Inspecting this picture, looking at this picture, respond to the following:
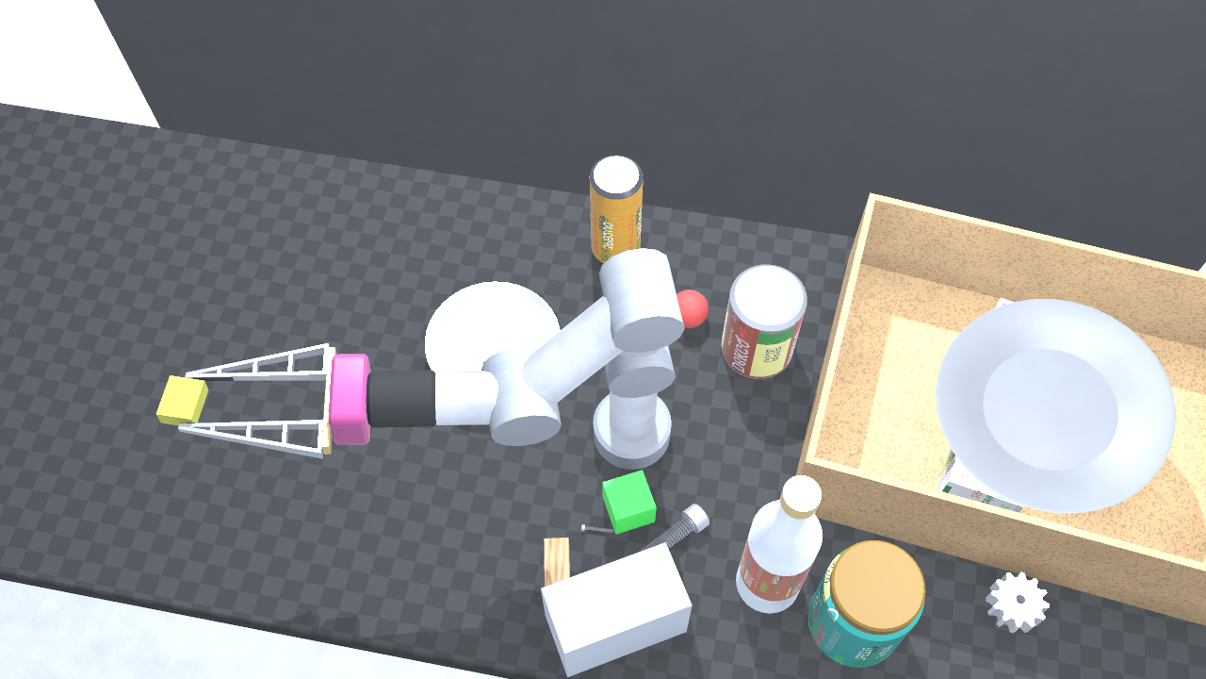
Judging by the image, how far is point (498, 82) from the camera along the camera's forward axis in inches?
67.32

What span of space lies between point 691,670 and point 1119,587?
397mm

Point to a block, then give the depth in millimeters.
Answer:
(556, 559), 1131 millimeters

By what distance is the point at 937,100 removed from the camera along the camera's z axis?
157.2 cm

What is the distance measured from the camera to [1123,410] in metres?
1.127

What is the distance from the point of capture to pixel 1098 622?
3.692 ft

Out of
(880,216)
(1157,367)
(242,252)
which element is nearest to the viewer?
(1157,367)

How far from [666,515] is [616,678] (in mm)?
163

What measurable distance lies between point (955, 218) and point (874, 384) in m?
0.184

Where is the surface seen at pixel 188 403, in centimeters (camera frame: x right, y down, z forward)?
(-33.5, 5.1, 98.4)

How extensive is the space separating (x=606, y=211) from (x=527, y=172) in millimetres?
695

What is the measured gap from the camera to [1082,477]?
1104mm

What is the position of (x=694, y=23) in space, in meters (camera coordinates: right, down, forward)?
(0.116, -0.398, 1.533)

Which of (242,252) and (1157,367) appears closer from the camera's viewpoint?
(1157,367)

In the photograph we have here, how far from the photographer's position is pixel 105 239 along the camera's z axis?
1.329 metres

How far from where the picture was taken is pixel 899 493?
107.2 centimetres

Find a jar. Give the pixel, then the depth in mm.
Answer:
(866, 604), 1013 mm

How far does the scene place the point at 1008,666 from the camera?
43.58 inches
